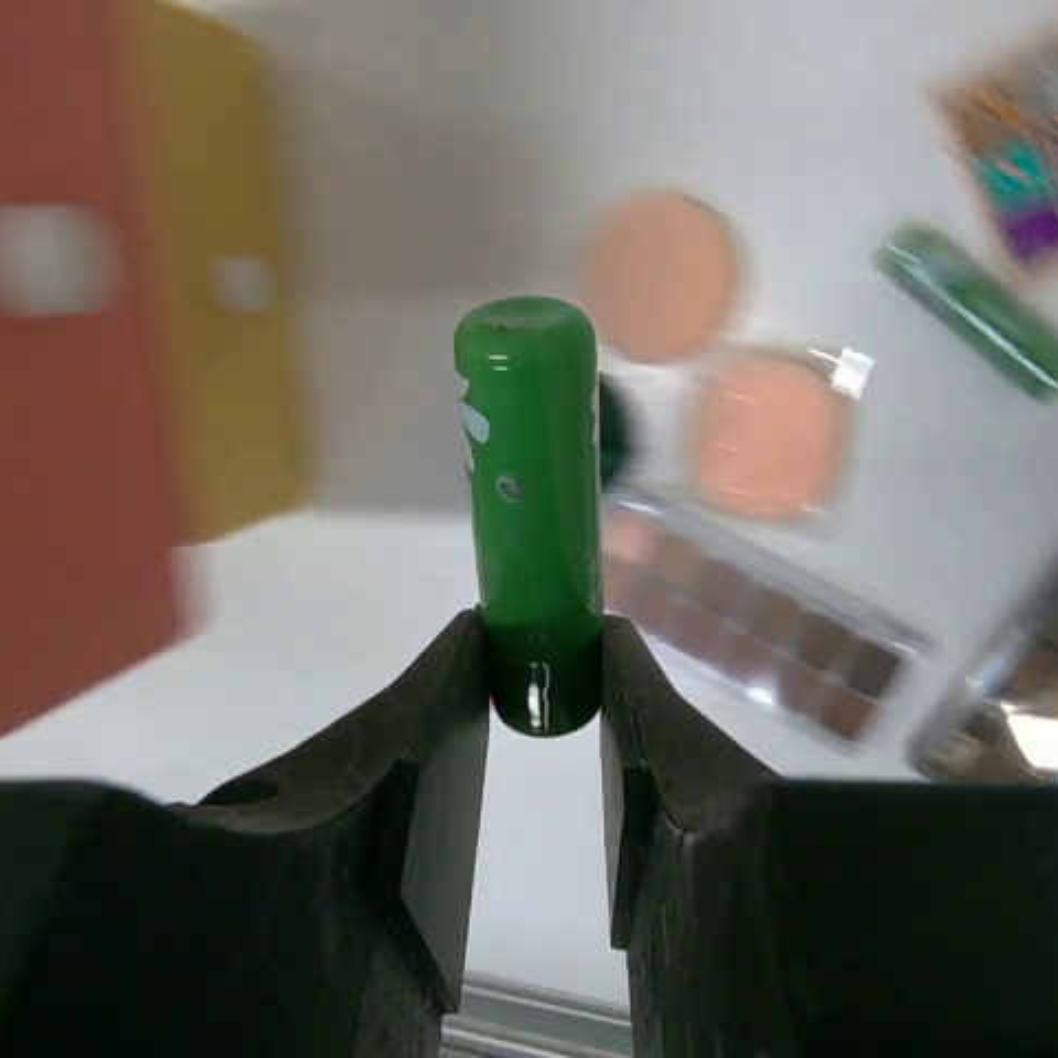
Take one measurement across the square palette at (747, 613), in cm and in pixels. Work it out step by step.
Real size ≈ 5.1 cm
Edge pixels: (716, 674), (776, 558)
Size in the image = sqrt((776 - 716)^2 + (674 - 558)^2) = 131 px
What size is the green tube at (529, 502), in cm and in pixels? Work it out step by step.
Real size ≈ 6.7 cm
Edge pixels: (524, 298), (535, 734)
Size in the image = sqrt((535 - 524)^2 + (734 - 298)^2) = 436 px
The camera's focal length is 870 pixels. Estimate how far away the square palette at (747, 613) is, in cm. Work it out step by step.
Depth = focal length * real size / size in the image = 870 * 5.1 / 131 = 33.9 cm
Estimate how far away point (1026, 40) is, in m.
0.26
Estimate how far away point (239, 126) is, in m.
0.33
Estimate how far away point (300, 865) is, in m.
0.05
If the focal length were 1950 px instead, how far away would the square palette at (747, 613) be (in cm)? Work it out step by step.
Depth = focal length * real size / size in the image = 1950 * 5.1 / 131 = 75.9 cm
